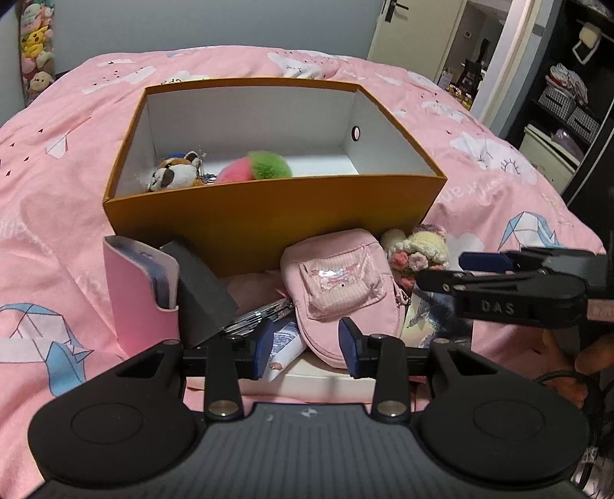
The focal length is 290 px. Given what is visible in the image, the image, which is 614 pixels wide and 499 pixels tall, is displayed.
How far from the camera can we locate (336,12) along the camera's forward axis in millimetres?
1513

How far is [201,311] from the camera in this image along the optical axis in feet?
0.626

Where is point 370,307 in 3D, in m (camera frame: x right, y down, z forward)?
(0.048, 0.039, 0.218)

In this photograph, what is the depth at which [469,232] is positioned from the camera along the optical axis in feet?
0.999

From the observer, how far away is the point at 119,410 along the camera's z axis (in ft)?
0.163

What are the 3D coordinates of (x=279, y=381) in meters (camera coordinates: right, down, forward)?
(-0.020, 0.087, 0.186)

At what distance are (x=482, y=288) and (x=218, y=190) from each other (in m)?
0.184

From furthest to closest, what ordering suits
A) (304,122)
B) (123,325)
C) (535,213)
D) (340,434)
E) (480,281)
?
(304,122) → (535,213) → (123,325) → (480,281) → (340,434)

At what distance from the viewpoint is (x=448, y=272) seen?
19.5 cm

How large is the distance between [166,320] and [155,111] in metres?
0.282

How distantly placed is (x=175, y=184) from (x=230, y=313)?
0.486ft

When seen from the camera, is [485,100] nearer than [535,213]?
No

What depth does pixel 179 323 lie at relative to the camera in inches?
7.62

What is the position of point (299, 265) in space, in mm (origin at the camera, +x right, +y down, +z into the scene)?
(-8, 7, 249)

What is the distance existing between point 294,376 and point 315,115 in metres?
0.348

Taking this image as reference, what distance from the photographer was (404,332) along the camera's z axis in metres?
0.206

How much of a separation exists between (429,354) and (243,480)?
7.6 centimetres

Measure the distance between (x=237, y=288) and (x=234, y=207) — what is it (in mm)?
96

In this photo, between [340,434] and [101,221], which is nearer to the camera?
[340,434]

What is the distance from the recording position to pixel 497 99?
2.278m

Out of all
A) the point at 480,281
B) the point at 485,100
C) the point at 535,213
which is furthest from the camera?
the point at 485,100

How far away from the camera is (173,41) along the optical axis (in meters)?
1.347

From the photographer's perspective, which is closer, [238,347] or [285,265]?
[238,347]
